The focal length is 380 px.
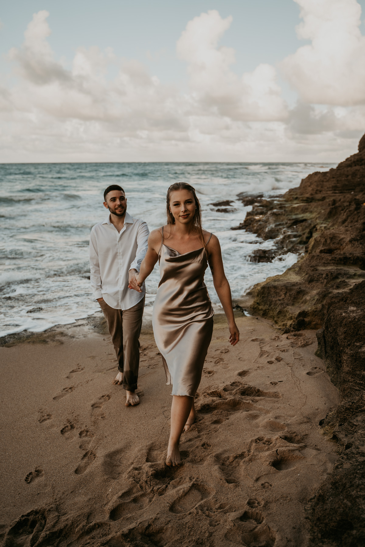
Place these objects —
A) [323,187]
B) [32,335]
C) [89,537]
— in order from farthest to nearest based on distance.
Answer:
[323,187]
[32,335]
[89,537]

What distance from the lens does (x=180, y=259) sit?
2629 millimetres

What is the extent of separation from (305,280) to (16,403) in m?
3.99

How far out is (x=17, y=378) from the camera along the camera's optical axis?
4191 millimetres

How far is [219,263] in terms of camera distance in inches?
108

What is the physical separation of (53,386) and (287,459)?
8.35 feet

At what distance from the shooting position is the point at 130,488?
237cm

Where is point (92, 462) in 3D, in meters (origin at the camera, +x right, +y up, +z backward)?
(-0.65, -1.35, -2.72)

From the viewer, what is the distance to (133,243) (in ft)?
12.2

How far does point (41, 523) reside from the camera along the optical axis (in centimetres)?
218

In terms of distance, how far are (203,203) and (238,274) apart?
16.3 m

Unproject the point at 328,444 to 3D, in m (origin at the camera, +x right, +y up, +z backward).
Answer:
(0.99, -1.16, -2.58)

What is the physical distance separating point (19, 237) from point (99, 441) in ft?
39.4

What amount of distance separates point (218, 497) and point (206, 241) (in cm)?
161

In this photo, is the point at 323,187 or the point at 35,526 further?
the point at 323,187

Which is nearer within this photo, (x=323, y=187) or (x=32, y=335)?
(x=32, y=335)

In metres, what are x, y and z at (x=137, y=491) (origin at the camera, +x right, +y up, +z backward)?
(-0.28, -1.35, -2.35)

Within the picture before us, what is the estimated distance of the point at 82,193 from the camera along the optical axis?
28.1 metres

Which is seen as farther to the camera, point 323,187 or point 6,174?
point 6,174

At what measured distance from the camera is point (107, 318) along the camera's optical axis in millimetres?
3877

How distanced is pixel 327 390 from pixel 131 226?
2356mm

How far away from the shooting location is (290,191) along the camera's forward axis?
57.8ft

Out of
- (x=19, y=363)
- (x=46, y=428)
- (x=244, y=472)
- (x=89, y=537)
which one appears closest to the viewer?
(x=89, y=537)
